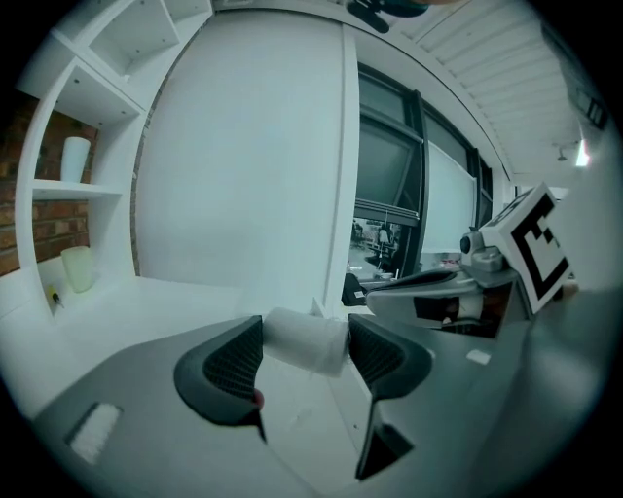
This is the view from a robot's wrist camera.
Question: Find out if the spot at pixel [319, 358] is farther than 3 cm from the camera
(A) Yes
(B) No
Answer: (A) Yes

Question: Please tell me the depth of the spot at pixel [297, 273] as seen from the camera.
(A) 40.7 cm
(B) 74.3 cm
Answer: (B) 74.3 cm

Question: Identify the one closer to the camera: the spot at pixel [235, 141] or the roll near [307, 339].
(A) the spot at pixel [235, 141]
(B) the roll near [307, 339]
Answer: (B) the roll near [307, 339]

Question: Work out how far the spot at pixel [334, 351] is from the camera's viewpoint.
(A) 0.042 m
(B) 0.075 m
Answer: (B) 0.075 m

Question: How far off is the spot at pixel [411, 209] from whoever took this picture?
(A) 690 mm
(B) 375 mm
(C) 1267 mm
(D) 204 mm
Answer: (C) 1267 mm

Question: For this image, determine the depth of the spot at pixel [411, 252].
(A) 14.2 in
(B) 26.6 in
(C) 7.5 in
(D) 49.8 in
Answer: (D) 49.8 in

